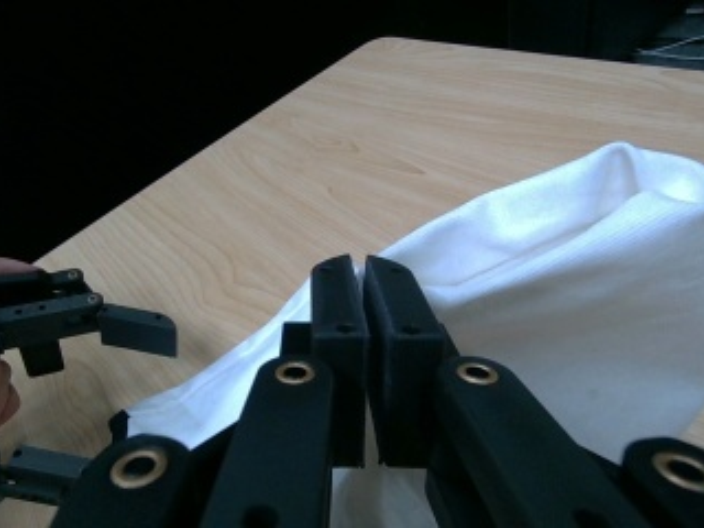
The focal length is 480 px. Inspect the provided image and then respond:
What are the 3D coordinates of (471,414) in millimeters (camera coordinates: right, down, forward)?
(15, 19, 63)

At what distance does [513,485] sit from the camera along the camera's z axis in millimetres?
52

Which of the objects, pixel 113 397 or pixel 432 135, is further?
pixel 432 135

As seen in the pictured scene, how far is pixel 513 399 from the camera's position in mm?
66

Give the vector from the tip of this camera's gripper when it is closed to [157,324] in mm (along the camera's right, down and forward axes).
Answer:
(-95, 23, 115)

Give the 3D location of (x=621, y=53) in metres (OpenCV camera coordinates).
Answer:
(0.865, -0.679, 1.610)

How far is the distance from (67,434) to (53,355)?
7.1cm

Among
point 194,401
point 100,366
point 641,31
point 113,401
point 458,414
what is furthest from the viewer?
point 641,31

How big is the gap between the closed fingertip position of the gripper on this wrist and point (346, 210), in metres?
0.25

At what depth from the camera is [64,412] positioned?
284 mm

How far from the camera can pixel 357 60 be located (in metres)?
0.55

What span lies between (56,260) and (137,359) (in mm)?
176

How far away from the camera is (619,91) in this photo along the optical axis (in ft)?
1.28

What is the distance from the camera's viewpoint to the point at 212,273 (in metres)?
0.34

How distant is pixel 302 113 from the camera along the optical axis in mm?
492

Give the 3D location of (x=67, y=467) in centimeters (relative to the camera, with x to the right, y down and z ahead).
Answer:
(-10.5, 7.5, 16.8)

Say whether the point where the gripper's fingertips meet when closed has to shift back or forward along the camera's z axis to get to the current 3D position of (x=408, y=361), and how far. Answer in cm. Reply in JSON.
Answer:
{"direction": "back", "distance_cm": 3.8}

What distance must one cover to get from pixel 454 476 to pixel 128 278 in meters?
0.35

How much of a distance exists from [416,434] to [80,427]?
271 mm

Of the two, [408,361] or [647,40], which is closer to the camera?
[408,361]

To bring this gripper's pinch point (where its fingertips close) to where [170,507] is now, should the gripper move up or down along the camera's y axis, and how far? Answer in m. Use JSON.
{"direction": "down", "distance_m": 0.019}

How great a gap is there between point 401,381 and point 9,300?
0.23 m

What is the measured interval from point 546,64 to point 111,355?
0.44 m

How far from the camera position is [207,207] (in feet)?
1.34

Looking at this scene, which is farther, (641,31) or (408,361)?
(641,31)

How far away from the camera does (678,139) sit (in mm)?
334

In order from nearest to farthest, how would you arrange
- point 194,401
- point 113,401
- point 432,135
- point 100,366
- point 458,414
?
point 458,414, point 194,401, point 113,401, point 100,366, point 432,135
